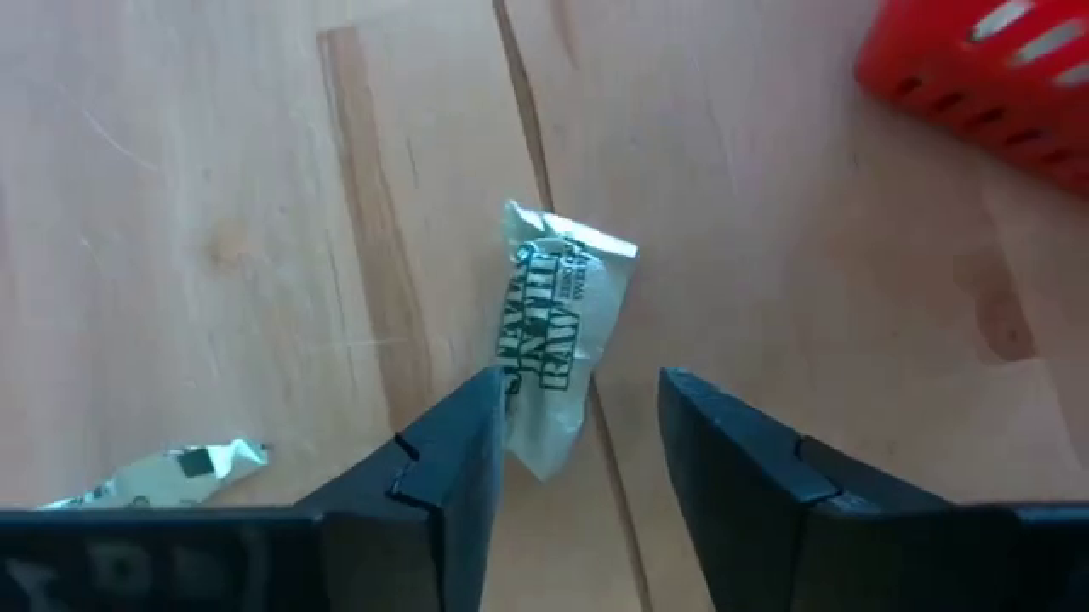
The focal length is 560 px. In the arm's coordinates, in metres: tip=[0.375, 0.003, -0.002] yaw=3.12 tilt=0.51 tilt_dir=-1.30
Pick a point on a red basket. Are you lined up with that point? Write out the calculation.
Red basket: pixel (977, 62)
Going straight down, the gripper lands at: (596, 396)
Error right in the image ≈ 0.063 m
Error up in the image ≈ 0.053 m
Image right, in the arm's axes = (cos(yaw), sin(yaw)) = (cos(3.12), sin(3.12)) = (-1.000, 0.022)
Image up, in the arm's axes = (-sin(yaw), cos(yaw)) = (-0.022, -1.000)
Move = error right · image right + error up · image up = 0.063 · (-1.000, 0.022) + 0.053 · (-0.022, -1.000) = (-0.064, -0.052) m
Target = tip + move = (0.375, 0.003) + (-0.064, -0.052) = (0.311, -0.049) m
Length of the move = √((-0.064)² + (-0.052)²) = 0.082 m
Lined up (within 0.02 m)? 0.082 ≥ 0.02, so no
